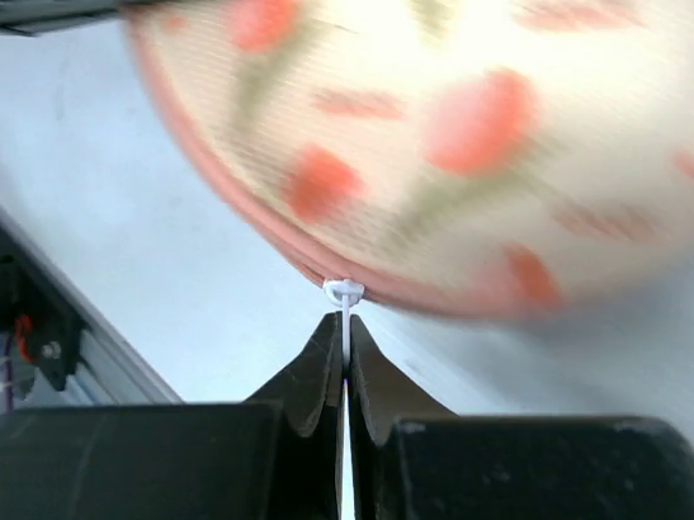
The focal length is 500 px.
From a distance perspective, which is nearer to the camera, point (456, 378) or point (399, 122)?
point (399, 122)

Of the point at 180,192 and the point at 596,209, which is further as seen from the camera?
the point at 180,192

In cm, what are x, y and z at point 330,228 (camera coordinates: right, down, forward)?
(-0.4, -0.8, 12.8)

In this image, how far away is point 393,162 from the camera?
0.123 metres

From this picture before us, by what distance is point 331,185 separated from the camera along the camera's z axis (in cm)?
12.8

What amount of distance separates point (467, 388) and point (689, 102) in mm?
123

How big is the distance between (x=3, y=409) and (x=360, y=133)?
0.531m

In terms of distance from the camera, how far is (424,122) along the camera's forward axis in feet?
0.395

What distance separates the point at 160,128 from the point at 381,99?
20.5 cm

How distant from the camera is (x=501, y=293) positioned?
118mm

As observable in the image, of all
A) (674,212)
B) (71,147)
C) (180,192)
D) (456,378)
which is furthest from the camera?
(71,147)

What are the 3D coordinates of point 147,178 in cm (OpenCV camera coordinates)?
(-12.1, -5.0, 30.3)

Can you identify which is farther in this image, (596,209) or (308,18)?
(308,18)

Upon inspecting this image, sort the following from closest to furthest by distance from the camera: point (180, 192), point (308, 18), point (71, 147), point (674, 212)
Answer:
1. point (674, 212)
2. point (308, 18)
3. point (180, 192)
4. point (71, 147)

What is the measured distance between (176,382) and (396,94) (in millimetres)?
247

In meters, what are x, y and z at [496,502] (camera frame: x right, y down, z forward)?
(0.009, 0.015, 0.030)

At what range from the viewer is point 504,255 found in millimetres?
117

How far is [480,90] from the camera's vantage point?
115 mm

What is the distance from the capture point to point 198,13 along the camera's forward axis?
5.71 inches

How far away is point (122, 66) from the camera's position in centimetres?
30.6

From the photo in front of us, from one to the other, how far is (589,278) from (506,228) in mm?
22

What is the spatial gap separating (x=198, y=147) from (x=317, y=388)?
85 millimetres

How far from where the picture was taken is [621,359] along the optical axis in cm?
15.6
